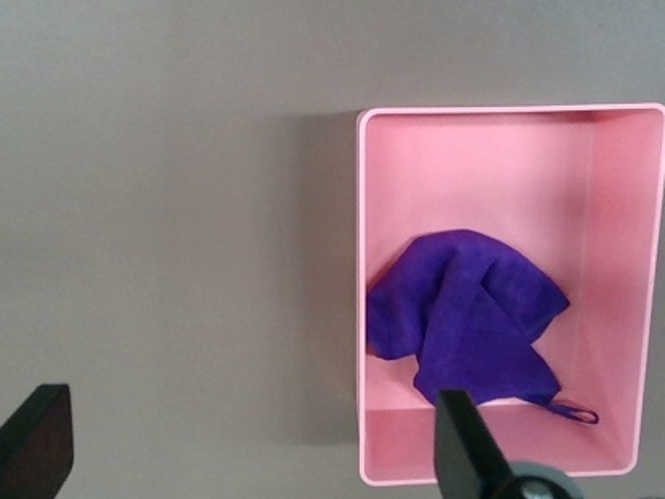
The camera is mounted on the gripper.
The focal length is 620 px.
(1) how far forward along the approach axis is the purple cloth at pixel x=462, y=303 relative to the finger tips
A rough figure will do.
Solution: around 0.39 meters
(2) To center the gripper on the purple cloth at pixel x=462, y=303, go left or right?
Solution: right
